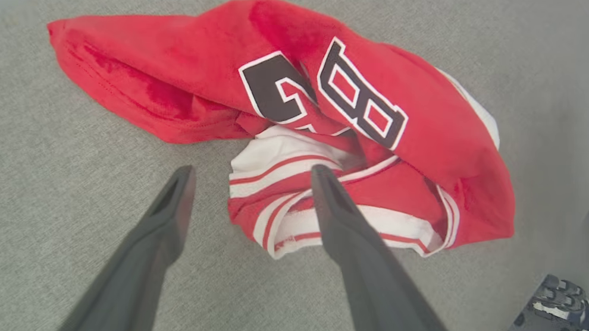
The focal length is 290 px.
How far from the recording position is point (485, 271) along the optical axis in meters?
0.269

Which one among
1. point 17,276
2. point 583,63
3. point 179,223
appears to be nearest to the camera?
point 179,223

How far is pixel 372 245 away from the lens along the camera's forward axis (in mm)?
73

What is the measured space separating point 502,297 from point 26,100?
1.398 feet

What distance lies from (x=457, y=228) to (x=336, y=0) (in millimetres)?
221

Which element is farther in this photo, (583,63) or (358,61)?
(583,63)

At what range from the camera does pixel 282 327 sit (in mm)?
209

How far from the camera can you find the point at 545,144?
307mm

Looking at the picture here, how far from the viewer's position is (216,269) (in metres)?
0.201

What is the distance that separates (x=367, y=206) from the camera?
18.5cm

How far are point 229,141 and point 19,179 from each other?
0.493 feet

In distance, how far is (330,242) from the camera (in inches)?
3.45

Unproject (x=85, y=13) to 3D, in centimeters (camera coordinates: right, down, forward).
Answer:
(-17.6, -12.9, 22.0)

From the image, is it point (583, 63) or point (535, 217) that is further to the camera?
point (583, 63)

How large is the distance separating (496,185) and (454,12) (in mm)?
197

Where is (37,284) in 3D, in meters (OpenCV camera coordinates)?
(-0.168, 0.079, 0.172)

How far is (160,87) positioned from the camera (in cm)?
19.7

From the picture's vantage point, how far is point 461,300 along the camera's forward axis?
25.8 cm

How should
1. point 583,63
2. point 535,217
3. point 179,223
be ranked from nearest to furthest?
1. point 179,223
2. point 535,217
3. point 583,63

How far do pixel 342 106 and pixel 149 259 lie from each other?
135 millimetres

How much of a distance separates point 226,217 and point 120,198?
0.076m

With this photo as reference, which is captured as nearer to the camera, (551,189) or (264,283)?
(264,283)

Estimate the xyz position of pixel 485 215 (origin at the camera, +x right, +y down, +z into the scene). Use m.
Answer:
(0.142, 0.037, 0.229)
